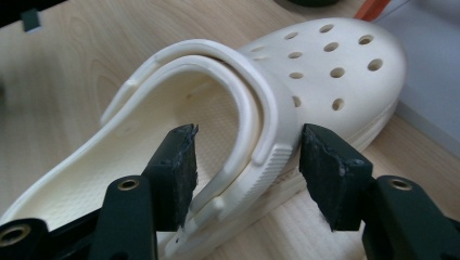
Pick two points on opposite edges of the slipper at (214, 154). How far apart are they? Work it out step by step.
Actual span ≈ 11.2 cm
Endpoints: (150, 59), (257, 218)
Span in pixels = √((257 − 150)² + (218 − 59)²) = 192 px
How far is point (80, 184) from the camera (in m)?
0.150
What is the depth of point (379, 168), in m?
0.162
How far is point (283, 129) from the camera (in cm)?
9.3
